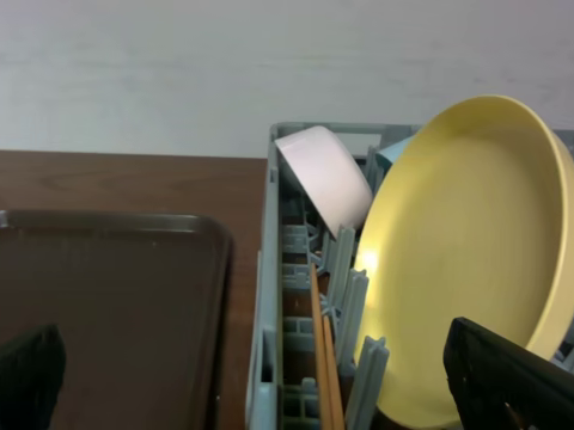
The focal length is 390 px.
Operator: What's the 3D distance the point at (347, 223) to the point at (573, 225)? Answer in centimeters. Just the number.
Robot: 18.8
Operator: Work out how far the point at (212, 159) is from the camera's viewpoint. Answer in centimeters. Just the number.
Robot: 59.2
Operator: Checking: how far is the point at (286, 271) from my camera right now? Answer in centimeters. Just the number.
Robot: 36.0
